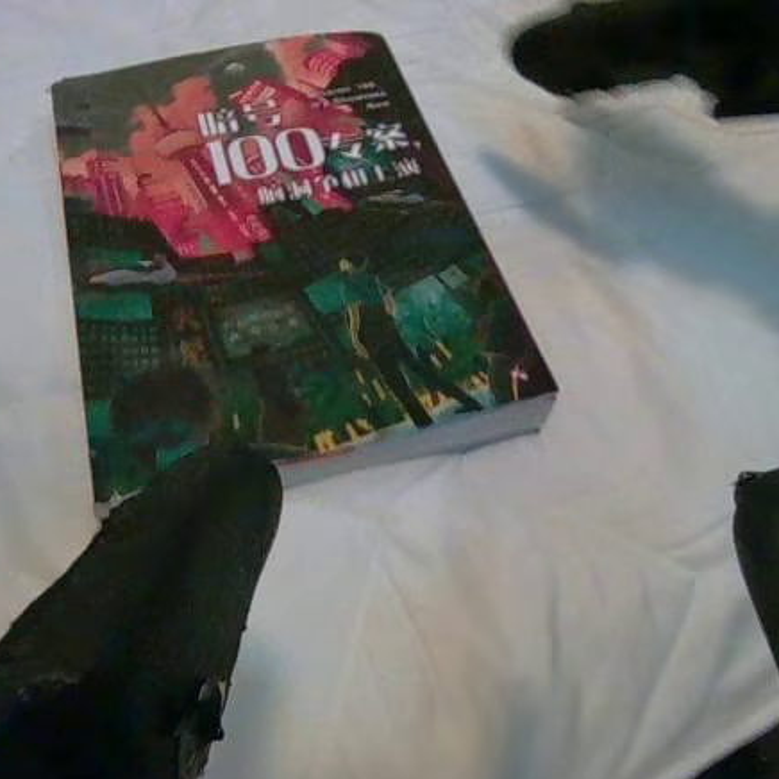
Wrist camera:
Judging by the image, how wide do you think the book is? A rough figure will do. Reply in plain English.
About 0.14 meters, judging by the image.
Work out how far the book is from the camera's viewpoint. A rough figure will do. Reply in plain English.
Roughly 0.25 meters from the viewpoint.
